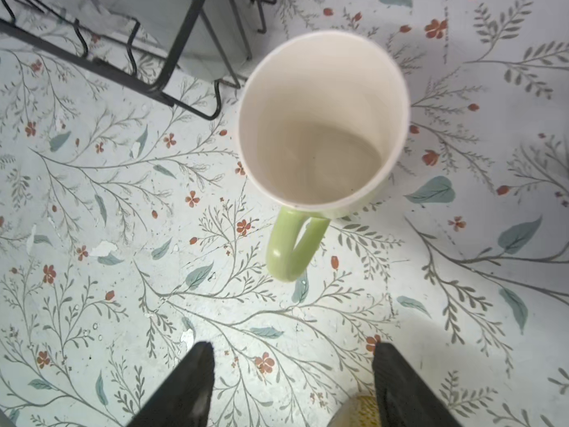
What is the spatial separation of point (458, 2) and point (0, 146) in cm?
50.7

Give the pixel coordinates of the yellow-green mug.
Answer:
(322,120)

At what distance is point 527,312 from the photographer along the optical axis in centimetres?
17.9

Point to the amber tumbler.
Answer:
[350,426]

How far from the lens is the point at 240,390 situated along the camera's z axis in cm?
22.9

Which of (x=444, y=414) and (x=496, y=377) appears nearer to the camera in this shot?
(x=444, y=414)

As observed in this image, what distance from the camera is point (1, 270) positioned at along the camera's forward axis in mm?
317

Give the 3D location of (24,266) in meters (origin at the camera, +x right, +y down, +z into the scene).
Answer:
(-0.280, 0.053, 0.308)

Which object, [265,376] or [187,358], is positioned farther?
[265,376]

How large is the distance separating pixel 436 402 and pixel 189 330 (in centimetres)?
22.1

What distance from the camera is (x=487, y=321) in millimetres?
185

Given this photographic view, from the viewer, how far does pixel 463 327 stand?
189mm

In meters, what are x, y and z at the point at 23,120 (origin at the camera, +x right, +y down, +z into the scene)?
(-0.312, -0.105, 0.335)

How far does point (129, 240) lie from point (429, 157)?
27.8cm

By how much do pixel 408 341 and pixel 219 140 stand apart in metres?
0.221

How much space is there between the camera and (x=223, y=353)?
0.774ft

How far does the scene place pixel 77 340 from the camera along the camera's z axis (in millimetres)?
279

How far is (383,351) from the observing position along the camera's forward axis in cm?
8.9

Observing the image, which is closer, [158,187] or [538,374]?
[538,374]
